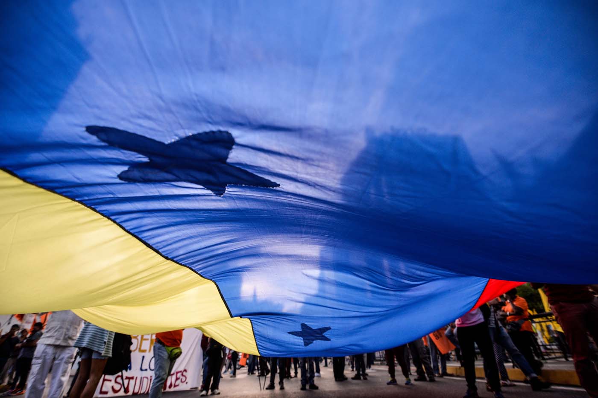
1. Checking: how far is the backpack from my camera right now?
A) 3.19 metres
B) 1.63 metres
A
